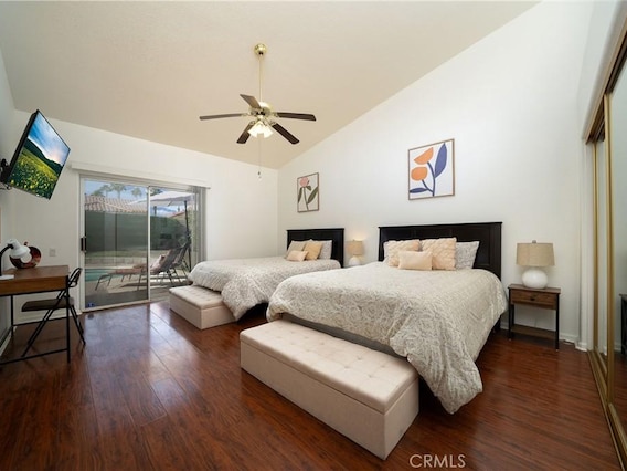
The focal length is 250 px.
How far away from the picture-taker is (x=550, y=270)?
9.55 ft

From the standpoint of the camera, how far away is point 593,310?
2.50 metres

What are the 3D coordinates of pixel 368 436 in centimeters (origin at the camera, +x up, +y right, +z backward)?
(-104, 28, -132)

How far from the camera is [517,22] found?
3.05 m

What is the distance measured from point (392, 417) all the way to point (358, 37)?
3.55m

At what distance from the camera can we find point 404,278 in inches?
94.8

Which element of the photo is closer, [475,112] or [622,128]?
[622,128]

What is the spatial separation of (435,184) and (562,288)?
1787 millimetres

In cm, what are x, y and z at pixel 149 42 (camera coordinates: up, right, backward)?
(200, -171, -250)

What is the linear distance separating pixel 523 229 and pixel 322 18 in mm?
3228

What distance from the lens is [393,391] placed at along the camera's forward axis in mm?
1338

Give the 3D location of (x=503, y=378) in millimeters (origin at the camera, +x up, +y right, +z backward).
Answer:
(-1143, 1510, -2091)

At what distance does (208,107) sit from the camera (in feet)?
11.5

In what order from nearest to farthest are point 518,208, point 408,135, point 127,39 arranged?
point 127,39 < point 518,208 < point 408,135

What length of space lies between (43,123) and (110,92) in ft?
3.61

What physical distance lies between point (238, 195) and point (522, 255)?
4766mm

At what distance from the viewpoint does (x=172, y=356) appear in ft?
7.60

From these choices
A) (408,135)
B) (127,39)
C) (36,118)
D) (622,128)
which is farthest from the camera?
(408,135)

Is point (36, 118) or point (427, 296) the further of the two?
point (36, 118)

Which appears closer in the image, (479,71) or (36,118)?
(36,118)

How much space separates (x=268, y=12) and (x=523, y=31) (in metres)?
2.91

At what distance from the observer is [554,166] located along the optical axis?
9.40ft

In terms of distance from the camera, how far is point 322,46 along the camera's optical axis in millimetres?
2924
